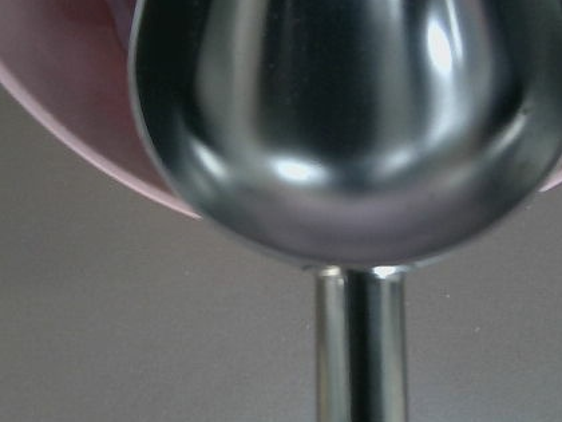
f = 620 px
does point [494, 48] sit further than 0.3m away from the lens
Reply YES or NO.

NO

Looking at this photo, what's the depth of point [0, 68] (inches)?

Roughly 5.4in.

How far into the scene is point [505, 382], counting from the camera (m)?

It's roughly 0.290m from the lens.

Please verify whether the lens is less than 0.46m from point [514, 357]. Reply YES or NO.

YES

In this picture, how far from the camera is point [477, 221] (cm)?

Roughly 13.8cm from the viewpoint.

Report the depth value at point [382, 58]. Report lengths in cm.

Around 14.3cm.

